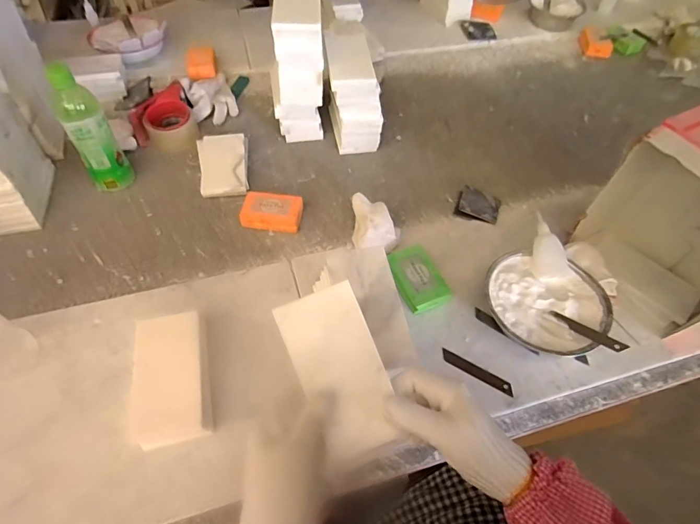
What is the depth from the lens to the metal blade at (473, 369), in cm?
54.3
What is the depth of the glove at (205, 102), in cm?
85.6
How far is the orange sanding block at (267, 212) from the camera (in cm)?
68.0
